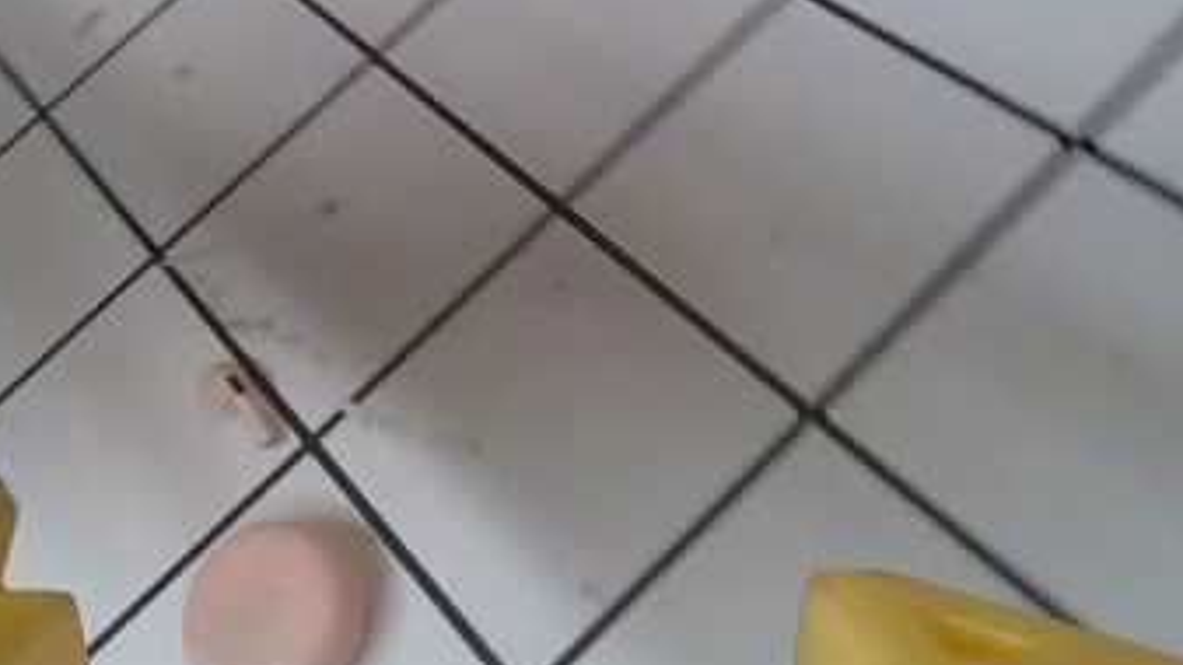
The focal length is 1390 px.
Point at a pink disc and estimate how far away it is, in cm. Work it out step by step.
Location: (274, 614)
Opposite edges: (186, 596), (366, 641)
Size in the image = √((366 − 186)² + (641 − 596)²) = 186 px
Actual size ≈ 5.1 cm
Distance from the camera = focal length × actual size ÷ size in the image = 1390 × 5.1 ÷ 186 = 38.1 cm
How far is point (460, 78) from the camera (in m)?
0.457
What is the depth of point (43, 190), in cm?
50.8
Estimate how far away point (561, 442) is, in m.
0.369
